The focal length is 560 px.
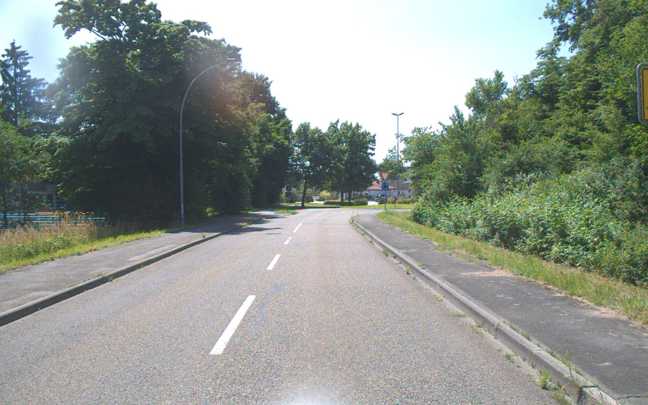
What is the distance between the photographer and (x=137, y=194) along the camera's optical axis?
30.4 m

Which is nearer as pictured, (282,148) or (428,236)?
(428,236)

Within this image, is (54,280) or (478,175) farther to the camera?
(478,175)

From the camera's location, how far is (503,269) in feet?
34.7

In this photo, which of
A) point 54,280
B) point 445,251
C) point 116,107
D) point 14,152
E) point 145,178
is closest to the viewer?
point 54,280

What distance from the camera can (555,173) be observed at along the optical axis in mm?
24075

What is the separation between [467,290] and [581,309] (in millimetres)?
1912

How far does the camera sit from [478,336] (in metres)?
6.14

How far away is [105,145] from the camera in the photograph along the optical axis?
2749 cm

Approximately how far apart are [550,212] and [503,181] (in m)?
11.5

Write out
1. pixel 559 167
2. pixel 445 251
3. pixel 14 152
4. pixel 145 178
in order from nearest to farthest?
pixel 445 251
pixel 559 167
pixel 145 178
pixel 14 152

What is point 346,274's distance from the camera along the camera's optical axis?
11.1 m

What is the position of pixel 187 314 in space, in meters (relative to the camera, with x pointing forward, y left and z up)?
(7.40, 1.79, -1.40)

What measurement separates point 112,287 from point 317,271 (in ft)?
12.8

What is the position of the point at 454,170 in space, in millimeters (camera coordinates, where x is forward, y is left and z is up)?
(32267, -7569, 1768)

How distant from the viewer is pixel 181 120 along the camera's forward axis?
26599 millimetres

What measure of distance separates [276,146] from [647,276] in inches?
2258

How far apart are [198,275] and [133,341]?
5.08m

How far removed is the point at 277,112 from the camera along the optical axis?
260 ft

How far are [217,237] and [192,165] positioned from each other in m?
13.2

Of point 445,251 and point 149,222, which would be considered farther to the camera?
point 149,222

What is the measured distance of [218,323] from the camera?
22.3 ft

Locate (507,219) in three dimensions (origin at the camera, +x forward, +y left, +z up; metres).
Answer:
(19.32, -6.35, -0.56)
